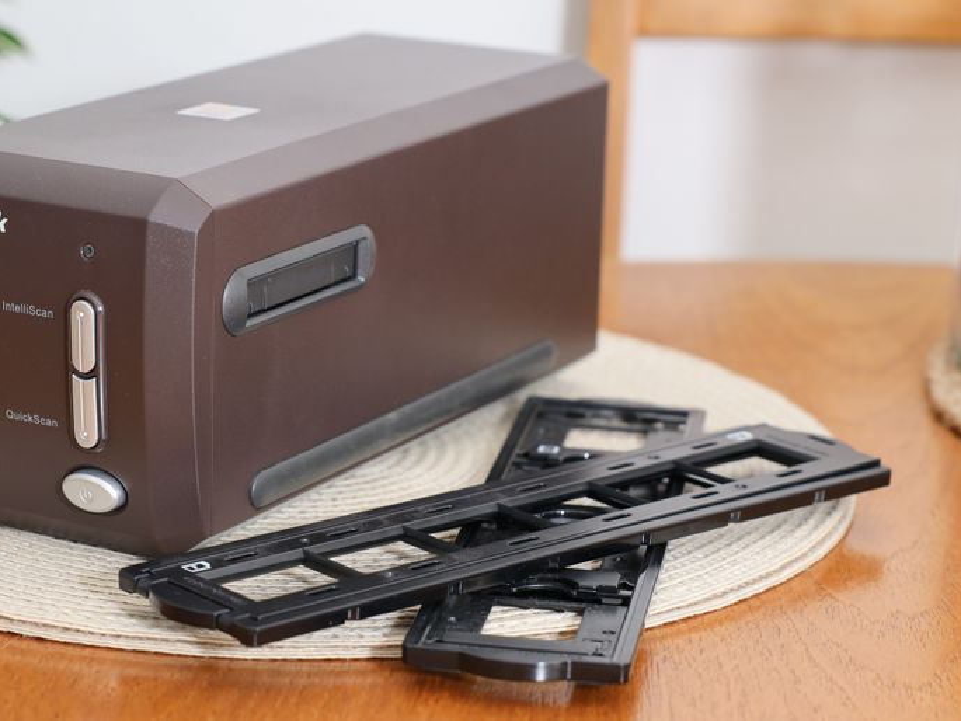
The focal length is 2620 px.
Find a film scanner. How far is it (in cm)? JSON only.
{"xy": [236, 284], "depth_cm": 85.0}
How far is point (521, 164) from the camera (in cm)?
98.8
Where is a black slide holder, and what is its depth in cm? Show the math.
Pixel: (617, 486)
Endpoints: (126, 587), (874, 459)
Size in the image = √((874 − 126)² + (587 − 459)²) = 759 px
Real size ≈ 25.0 cm
Depth = focal length × real size / size in the image = 2620 × 25.0 / 759 = 86.3 cm
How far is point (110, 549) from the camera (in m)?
0.89
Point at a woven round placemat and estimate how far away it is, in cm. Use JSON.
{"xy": [69, 595], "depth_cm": 85.2}
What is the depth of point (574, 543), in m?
0.85
